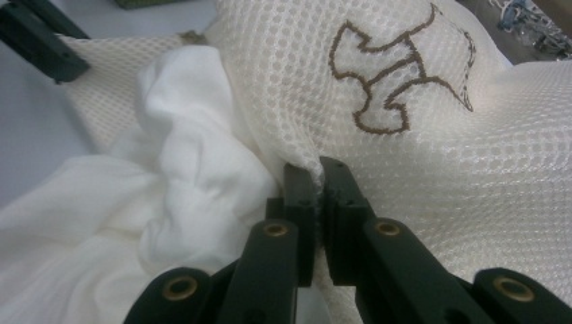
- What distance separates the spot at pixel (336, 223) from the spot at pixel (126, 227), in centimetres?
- 14.0 centimetres
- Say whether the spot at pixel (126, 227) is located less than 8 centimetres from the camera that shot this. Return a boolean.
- False
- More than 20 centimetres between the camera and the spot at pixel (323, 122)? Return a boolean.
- False
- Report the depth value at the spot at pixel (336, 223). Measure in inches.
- 3.1 inches
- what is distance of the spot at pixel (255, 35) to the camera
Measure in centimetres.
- 10.3 centimetres
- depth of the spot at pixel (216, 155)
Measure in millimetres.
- 124 millimetres
